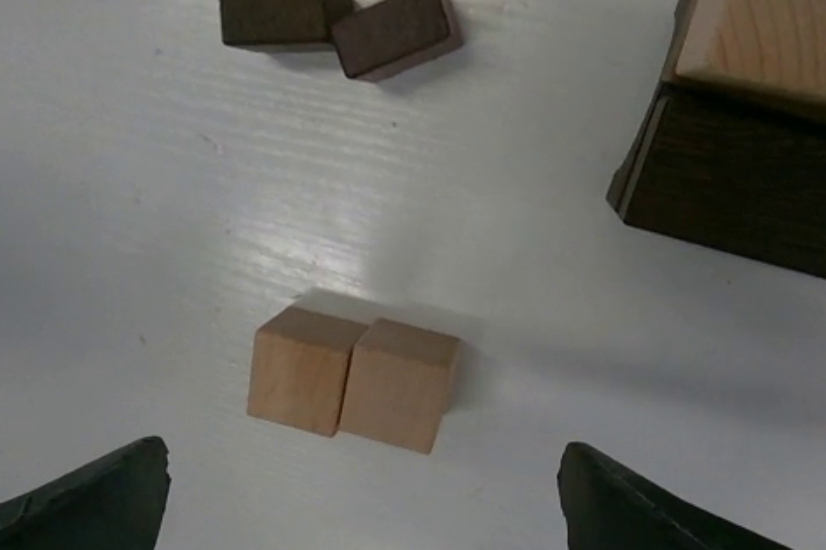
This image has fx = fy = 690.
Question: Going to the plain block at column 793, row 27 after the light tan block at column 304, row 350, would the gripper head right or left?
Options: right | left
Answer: right

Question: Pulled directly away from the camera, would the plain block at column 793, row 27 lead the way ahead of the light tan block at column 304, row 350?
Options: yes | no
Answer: no

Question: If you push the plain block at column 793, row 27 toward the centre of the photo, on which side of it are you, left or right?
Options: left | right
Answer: right

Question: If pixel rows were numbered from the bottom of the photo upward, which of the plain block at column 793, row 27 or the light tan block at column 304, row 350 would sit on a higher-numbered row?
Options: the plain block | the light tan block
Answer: the plain block

